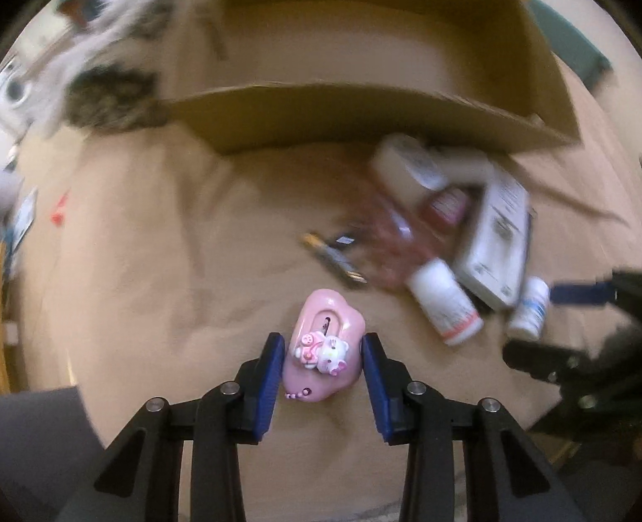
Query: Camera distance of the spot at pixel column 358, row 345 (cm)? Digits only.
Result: 10.6
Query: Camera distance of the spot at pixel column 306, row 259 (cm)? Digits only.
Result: 12.1
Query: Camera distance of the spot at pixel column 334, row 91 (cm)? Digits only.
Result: 10.3
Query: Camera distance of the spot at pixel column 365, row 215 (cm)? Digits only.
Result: 12.9
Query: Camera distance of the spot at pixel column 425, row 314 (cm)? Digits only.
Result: 11.7
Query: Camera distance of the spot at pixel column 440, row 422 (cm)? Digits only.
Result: 5.6
